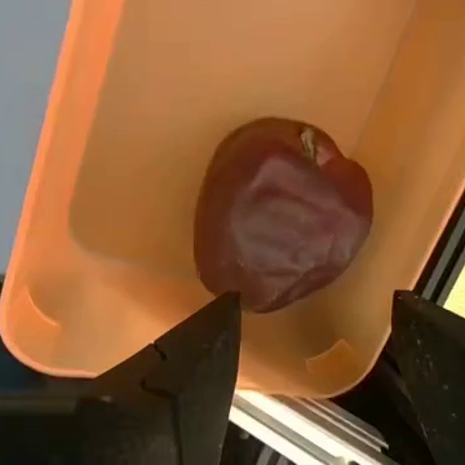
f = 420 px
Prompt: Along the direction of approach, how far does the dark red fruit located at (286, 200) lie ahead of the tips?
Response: 4.2 cm.

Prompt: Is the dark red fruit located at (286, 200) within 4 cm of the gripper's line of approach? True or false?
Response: True.

